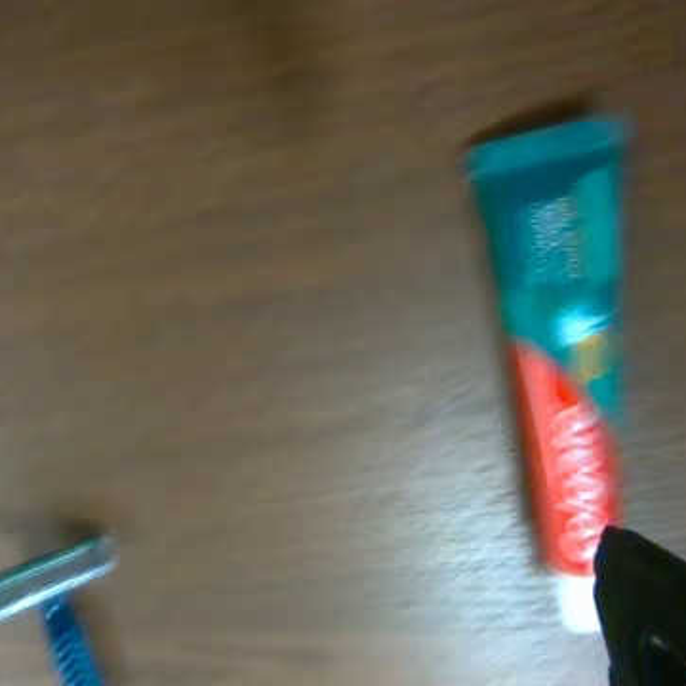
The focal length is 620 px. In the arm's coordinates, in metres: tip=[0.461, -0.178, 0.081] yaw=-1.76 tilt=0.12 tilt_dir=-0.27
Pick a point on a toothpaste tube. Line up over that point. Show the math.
Toothpaste tube: at (542, 172)
Where the gripper would land: (265, 368)
Offset right in the image ≈ 0.069 m
Offset up in the image ≈ 0.055 m
Image right, in the arm's axes = (cos(yaw), sin(yaw)) = (cos(-1.76), sin(-1.76)) = (-0.188, -0.982)
Image up, in the arm's axes = (-sin(yaw), cos(yaw)) = (0.982, -0.188)
Move = offset right × image right + offset up × image up = 0.069 × (-0.188, -0.982) + 0.055 × (0.982, -0.188) = (0.041, -0.078) m
Goal = tip + move = (0.461, -0.178) + (0.041, -0.078) = (0.502, -0.256) m
Length of the move = √(0.041² + (-0.078)²) = 0.088 m
Lined up before the move (within 0.02 m)? 0.088 ≥ 0.02, so no
